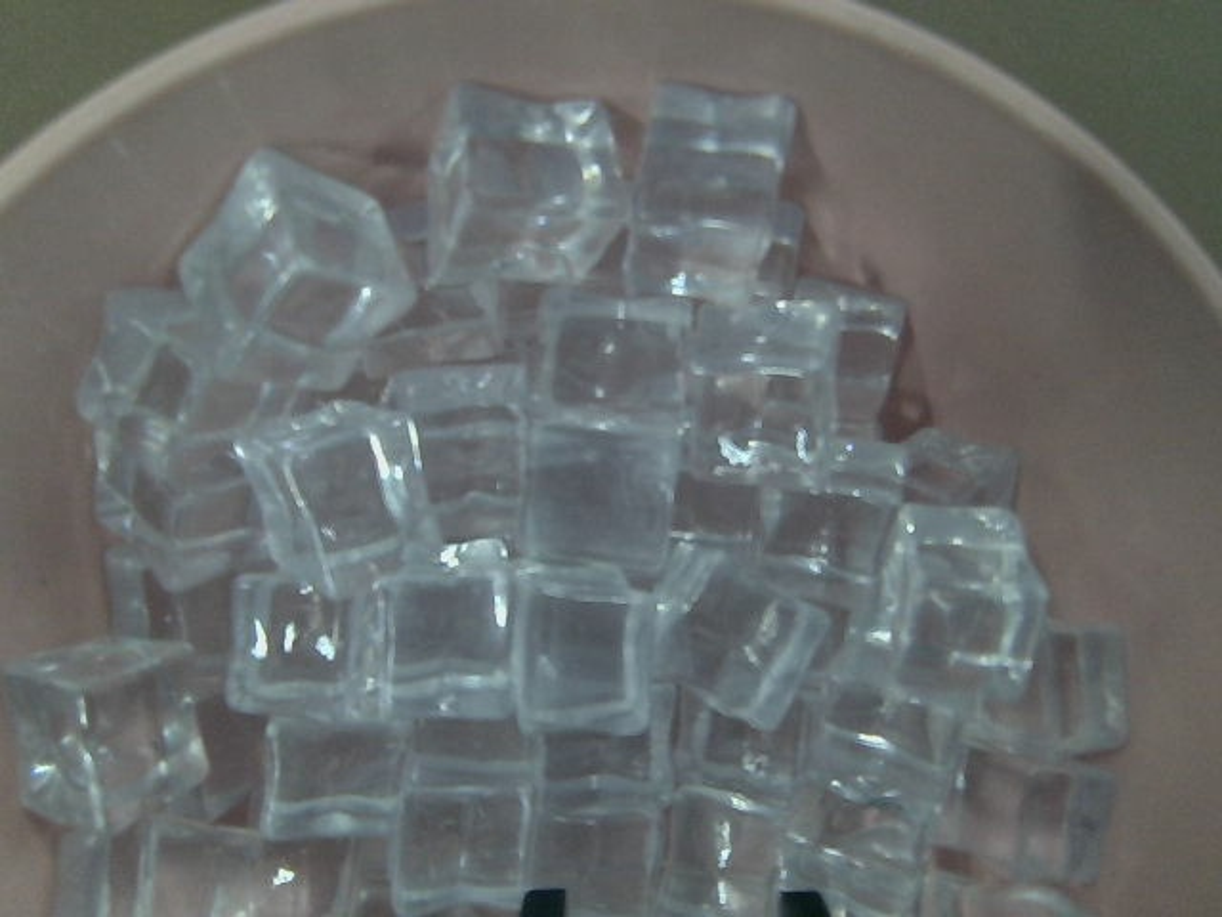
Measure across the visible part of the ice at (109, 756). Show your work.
Physical size ≈ 2.9 cm
Endpoints: (92, 643), (121, 828)
Apparent size = √((121 - 92)² + (828 - 643)²) = 187 px
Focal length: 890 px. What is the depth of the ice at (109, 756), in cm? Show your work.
Distance = focal length · physical size / apparent size = 890 · 2.9 / 187 = 13.8 cm
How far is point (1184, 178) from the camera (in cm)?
21.3
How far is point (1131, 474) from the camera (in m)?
0.137
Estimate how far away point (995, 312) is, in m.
0.140
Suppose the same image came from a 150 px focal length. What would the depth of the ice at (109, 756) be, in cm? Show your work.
Distance = focal length · physical size / apparent size = 150 · 2.9 / 187 = 2.3 cm
